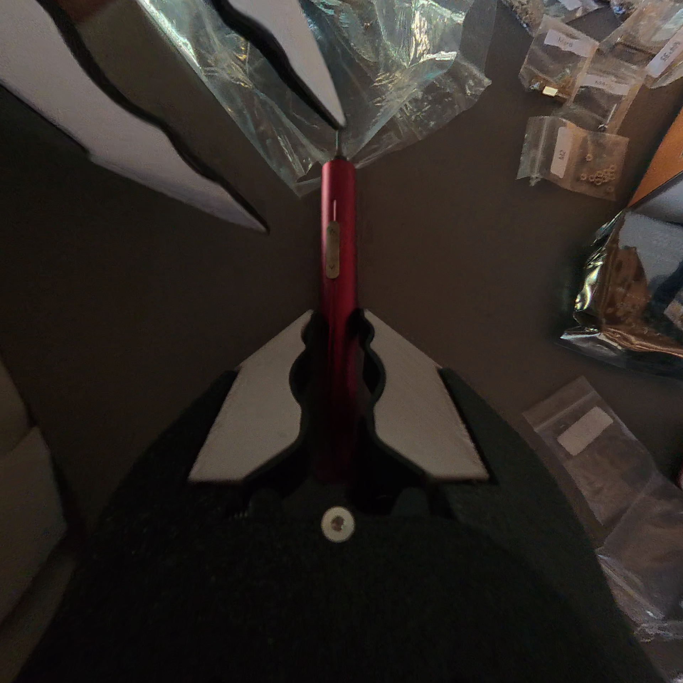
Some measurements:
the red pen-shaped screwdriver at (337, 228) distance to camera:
14.4 centimeters.
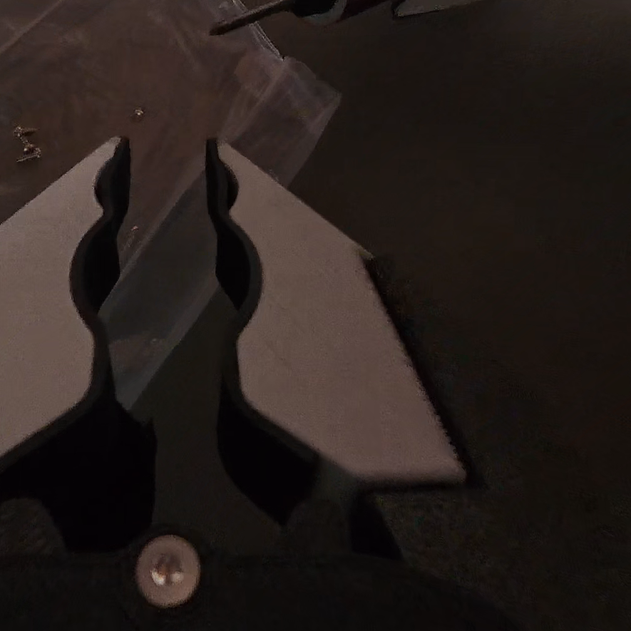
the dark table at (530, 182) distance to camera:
22.3 centimeters.
